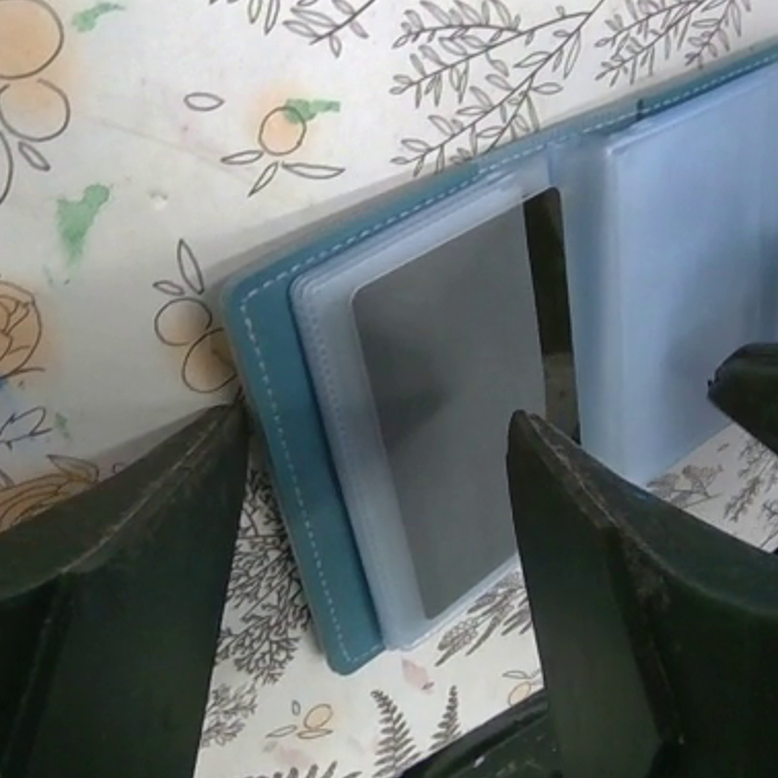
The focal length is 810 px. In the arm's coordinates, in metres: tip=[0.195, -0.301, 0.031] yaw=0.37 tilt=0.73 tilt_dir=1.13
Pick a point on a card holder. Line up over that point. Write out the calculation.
Card holder: at (392, 340)
Spot straight below the gripper: (360, 419)
Gap right in the image ≈ 0.007 m
Gap up in the image ≈ 0.015 m
Image right, in the arm's axes = (cos(yaw), sin(yaw)) = (cos(0.37), sin(0.37)) = (0.932, 0.362)
Image up, in the arm's axes = (-sin(yaw), cos(yaw)) = (-0.362, 0.932)
Move = gap right × image right + gap up × image up = 0.007 × (0.932, 0.362) + 0.015 × (-0.362, 0.932) = (0.001, 0.017) m
Goal = tip + move = (0.195, -0.301) + (0.001, 0.017) = (0.196, -0.284) m
Length of the move = √(0.001² + 0.017²) = 0.017 m
Lined up already (within 0.02 m)? 0.017 < 0.02, so yes
